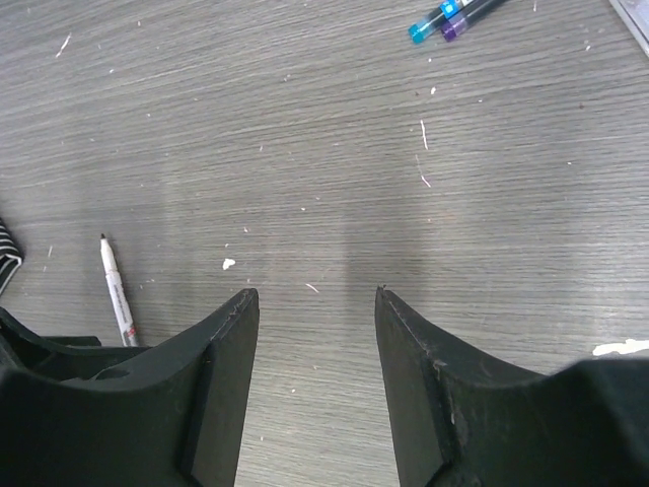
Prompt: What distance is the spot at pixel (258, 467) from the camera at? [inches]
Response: About 10.8 in

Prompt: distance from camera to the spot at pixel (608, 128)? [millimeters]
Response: About 194 mm

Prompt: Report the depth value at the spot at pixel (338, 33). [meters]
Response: About 0.242 m

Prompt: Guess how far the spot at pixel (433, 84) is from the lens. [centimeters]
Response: About 22.3 cm

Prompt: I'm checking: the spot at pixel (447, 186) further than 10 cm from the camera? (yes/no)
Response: Yes

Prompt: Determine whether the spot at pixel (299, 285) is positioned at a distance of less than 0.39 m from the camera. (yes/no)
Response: Yes

